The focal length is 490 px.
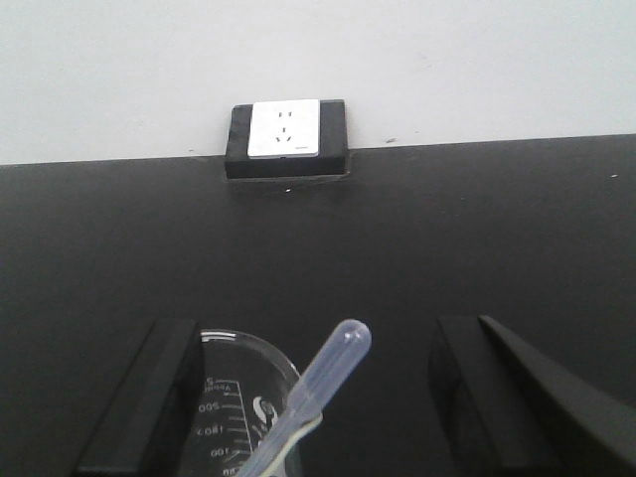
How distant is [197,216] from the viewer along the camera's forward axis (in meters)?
0.527

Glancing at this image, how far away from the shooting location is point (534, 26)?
22.52 inches

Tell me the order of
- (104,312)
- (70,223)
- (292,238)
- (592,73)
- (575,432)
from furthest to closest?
(592,73)
(70,223)
(292,238)
(104,312)
(575,432)

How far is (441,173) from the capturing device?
0.569m

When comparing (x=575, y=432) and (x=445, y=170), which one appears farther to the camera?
(x=445, y=170)

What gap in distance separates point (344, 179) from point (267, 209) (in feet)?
0.350

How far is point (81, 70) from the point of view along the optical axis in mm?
642

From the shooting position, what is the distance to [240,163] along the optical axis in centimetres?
59.5

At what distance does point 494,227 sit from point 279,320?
22.1cm

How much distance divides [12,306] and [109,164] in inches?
12.20

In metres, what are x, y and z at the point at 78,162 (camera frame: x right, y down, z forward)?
(-0.334, -0.087, 0.689)

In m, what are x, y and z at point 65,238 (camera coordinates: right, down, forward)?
(-0.257, 0.014, 0.504)

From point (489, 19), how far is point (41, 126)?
60.3 centimetres

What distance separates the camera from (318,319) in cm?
35.9

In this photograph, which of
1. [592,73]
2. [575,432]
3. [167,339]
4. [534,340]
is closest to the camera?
[575,432]

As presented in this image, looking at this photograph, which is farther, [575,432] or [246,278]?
[246,278]

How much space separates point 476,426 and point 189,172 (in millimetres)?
593

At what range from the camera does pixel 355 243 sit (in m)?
0.449

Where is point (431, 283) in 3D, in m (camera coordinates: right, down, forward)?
(0.089, 0.046, 0.382)

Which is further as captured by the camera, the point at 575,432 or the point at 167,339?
the point at 167,339

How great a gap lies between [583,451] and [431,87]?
598 mm

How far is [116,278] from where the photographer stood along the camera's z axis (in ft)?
1.419

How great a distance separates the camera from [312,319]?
0.360m
